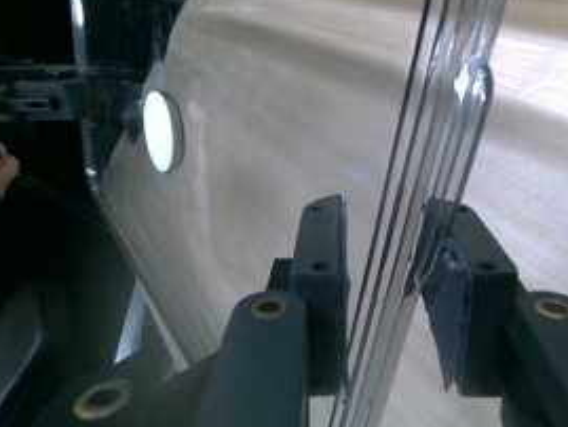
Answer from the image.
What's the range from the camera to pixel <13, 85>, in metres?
0.306 meters

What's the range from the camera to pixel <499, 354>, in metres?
0.071 meters

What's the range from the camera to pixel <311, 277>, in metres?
0.075 meters

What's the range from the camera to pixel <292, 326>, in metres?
0.066 meters

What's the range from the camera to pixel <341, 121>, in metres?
0.202 meters

